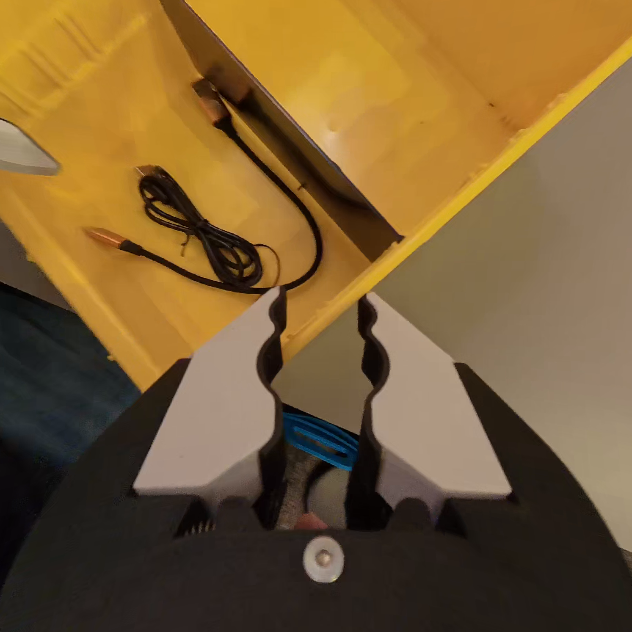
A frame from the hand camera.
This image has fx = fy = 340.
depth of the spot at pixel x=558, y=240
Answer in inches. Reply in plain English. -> The z-distance from the camera to the spot at pixel x=558, y=240 is 8.7 in.
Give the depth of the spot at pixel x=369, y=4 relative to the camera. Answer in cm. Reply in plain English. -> From the viewpoint of this photo, the spot at pixel x=369, y=4 is 24.1 cm away.
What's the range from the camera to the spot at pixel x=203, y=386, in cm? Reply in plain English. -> The camera sees the spot at pixel x=203, y=386 at a depth of 8.4 cm.
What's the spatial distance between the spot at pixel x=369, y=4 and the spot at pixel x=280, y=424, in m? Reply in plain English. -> Measured point to point, the spot at pixel x=369, y=4 and the spot at pixel x=280, y=424 are 0.294 m apart.
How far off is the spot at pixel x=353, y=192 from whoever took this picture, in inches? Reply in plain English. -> The distance from the camera to the spot at pixel x=353, y=192 is 6.3 in.
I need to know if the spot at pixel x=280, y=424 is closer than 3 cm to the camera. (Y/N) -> N
